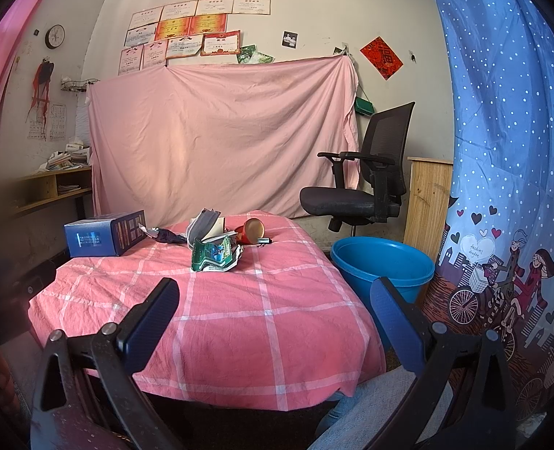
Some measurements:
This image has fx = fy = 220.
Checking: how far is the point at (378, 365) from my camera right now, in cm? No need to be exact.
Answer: It's roughly 23 centimetres from the lens.
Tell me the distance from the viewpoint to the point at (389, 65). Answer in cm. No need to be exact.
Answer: The depth is 132 centimetres.
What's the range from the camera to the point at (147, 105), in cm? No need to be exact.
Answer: I'd say 115 centimetres.
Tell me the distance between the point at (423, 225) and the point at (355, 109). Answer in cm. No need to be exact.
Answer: It comes to 96 centimetres.
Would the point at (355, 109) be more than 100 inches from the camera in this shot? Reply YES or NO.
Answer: NO
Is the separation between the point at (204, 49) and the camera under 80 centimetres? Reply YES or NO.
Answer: NO
